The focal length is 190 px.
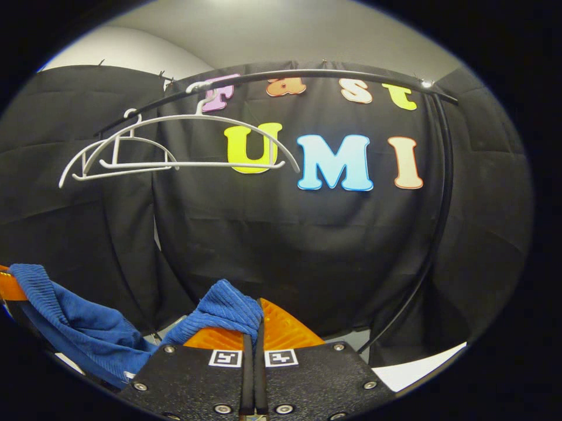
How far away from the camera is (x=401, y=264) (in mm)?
865

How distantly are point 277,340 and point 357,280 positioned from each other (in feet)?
3.13

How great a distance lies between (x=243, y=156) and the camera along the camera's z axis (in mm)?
967

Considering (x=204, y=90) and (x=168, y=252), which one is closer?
(x=204, y=90)

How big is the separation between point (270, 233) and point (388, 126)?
35.63 inches

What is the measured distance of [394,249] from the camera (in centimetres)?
85.0

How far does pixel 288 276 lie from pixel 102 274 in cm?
104.2

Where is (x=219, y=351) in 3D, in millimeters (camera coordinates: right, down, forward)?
(-26, 78, 63)

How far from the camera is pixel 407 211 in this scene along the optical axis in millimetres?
819

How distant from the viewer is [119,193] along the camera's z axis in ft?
2.51

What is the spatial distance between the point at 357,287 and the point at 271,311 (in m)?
0.96

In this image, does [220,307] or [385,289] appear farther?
[385,289]

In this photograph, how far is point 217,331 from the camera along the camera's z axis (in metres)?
0.08

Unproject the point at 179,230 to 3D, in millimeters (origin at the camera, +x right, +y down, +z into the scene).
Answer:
(-582, 132, 967)

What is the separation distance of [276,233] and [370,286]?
638mm

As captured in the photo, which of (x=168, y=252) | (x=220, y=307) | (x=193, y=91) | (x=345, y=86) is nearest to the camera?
(x=220, y=307)

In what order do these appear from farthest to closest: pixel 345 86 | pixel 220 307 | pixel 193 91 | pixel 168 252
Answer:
pixel 168 252 → pixel 345 86 → pixel 193 91 → pixel 220 307

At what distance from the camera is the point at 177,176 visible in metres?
0.96

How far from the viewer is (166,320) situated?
87.4cm

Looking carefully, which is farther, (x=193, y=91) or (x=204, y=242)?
(x=204, y=242)

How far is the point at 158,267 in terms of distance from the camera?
934mm

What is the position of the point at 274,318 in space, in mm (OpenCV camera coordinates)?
(-1, 80, 105)

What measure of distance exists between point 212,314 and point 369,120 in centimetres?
107.6
